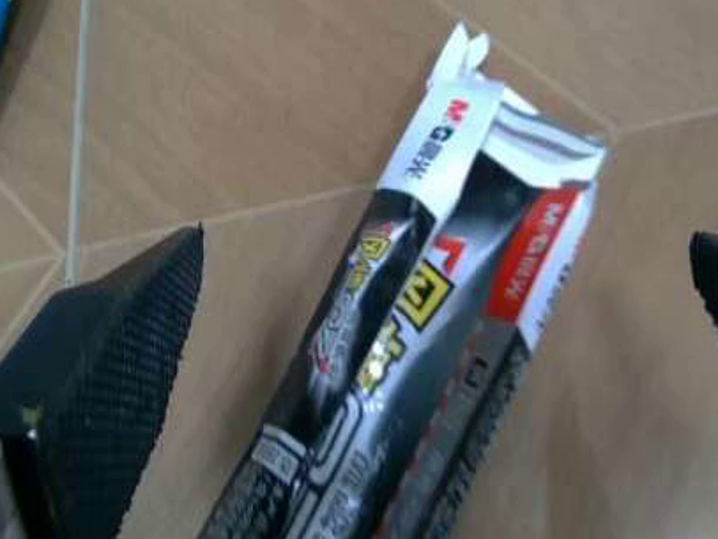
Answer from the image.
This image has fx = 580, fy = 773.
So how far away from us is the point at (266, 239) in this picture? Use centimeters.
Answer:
22.4 cm
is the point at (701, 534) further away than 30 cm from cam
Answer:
no
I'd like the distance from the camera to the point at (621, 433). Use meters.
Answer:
0.191 m
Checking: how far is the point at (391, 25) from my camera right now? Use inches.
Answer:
9.5 in
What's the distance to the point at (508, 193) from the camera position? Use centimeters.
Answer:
19.3 cm
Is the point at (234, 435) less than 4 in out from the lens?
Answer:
no
